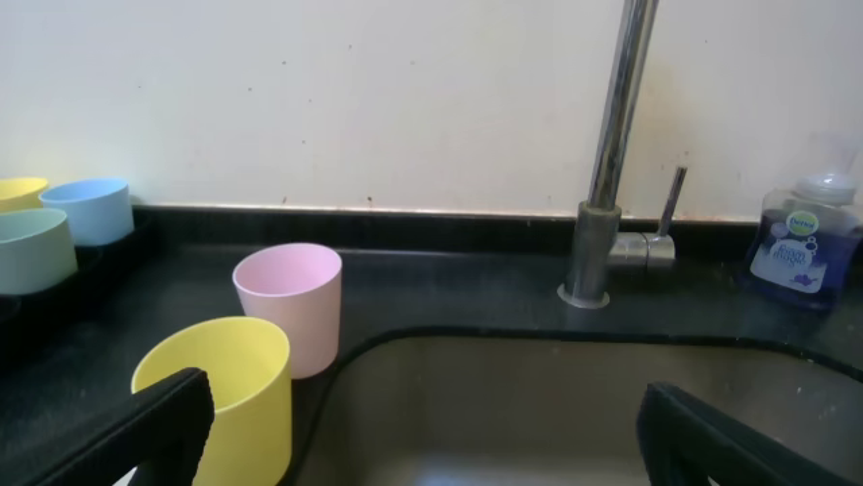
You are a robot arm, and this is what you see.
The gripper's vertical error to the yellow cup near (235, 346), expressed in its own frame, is 9.9 centimetres down.
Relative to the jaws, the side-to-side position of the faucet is 14.8 centimetres right.
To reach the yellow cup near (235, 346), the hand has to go left.
